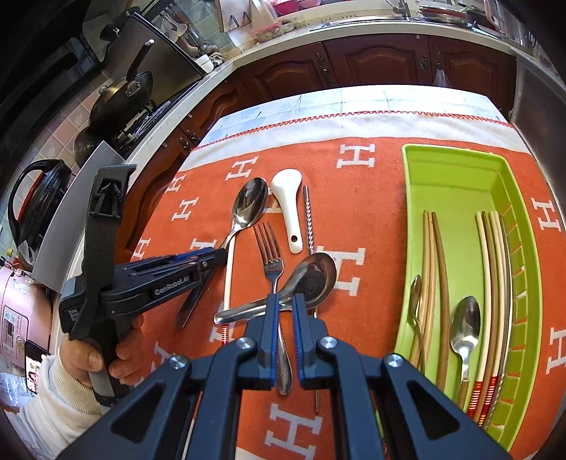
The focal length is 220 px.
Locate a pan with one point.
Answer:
(120, 95)

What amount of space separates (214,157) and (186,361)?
388 mm

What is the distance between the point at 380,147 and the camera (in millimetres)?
233

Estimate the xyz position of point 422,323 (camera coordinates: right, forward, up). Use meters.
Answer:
(0.105, 0.131, -0.060)

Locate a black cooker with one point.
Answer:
(35, 198)

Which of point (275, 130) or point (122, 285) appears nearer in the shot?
point (122, 285)

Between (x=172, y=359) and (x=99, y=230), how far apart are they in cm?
10.2

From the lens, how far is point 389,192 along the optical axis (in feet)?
0.658

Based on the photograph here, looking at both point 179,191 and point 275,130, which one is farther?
point 179,191

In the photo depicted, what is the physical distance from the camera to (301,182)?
0.832ft

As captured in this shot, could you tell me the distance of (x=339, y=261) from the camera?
0.189 metres

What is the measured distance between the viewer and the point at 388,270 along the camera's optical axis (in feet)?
0.547

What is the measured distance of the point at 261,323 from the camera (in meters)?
0.096

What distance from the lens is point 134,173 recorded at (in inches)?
15.08

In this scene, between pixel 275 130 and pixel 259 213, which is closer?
pixel 259 213

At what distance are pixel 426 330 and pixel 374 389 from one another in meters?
0.095

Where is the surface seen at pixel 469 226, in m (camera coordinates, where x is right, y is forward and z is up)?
(0.173, 0.146, 0.016)

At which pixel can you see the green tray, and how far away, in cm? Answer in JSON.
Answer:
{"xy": [456, 150], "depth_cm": 13.9}

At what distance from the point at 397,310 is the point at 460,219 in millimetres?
108

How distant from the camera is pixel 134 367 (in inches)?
5.26
